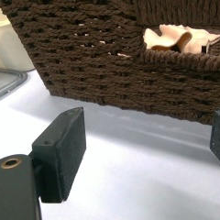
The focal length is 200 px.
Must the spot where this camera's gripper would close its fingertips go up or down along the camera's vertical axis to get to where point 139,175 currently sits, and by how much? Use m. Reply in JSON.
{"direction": "down", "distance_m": 0.040}

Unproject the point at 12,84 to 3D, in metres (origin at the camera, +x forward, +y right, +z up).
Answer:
(0.302, -0.139, 0.036)

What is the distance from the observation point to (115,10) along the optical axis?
136 millimetres

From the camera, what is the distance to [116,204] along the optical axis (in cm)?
12.7

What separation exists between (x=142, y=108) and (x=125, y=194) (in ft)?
0.277

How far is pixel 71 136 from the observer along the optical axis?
0.086m

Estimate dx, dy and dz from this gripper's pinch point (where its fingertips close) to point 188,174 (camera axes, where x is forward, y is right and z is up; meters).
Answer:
(0.019, 0.032, -0.037)

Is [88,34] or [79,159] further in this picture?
[88,34]

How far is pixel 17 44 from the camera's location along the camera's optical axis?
0.314m

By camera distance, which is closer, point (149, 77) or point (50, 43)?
point (149, 77)

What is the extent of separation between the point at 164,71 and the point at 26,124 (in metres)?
0.155

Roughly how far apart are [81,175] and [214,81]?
0.120 metres

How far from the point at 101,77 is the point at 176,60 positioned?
85 millimetres

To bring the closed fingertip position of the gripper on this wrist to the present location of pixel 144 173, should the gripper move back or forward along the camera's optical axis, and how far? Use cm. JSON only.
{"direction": "forward", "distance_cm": 2.9}

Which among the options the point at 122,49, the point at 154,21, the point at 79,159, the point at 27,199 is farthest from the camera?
the point at 122,49

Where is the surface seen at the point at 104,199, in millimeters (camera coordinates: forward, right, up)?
(132, -4, -59)

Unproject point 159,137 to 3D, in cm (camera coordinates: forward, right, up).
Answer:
(16.3, 4.1, -2.3)

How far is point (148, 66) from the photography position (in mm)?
161

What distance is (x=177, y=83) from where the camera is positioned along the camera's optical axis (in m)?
0.155

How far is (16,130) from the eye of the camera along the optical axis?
0.217m

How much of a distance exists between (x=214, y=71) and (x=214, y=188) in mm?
79

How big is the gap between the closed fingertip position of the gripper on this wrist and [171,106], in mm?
67

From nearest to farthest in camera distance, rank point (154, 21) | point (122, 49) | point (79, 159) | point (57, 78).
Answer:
point (79, 159) → point (154, 21) → point (122, 49) → point (57, 78)

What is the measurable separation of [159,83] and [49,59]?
0.415ft

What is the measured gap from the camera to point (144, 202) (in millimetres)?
123

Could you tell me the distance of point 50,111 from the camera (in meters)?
0.232

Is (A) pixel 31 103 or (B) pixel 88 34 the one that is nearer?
(B) pixel 88 34
